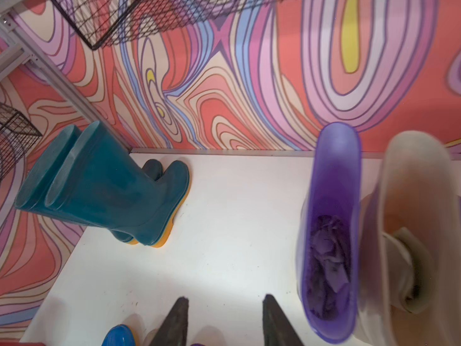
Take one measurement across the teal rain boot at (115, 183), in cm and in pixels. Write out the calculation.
Real size: about 26.1 cm
Edges: (64, 161), (176, 210)
Size in the image = sqrt((176 - 64)^2 + (210 - 161)^2) = 122 px
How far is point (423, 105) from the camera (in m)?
0.389
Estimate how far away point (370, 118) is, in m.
0.440
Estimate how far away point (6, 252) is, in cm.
56.1
